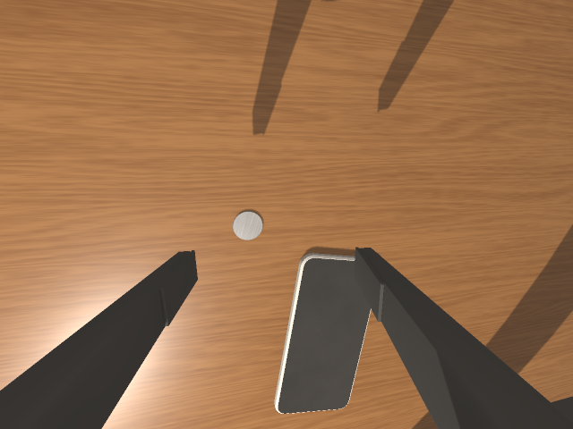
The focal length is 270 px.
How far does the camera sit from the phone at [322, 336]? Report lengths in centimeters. About 25.1 cm from the camera.
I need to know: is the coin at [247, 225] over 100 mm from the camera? yes
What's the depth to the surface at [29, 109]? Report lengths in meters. The depth is 0.171 m.
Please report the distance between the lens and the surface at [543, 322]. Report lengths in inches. 13.1 in from the camera.
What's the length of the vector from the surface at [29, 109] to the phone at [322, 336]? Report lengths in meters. Approximately 0.274 m.
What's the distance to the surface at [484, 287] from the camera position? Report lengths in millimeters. Estimated at 298 mm.
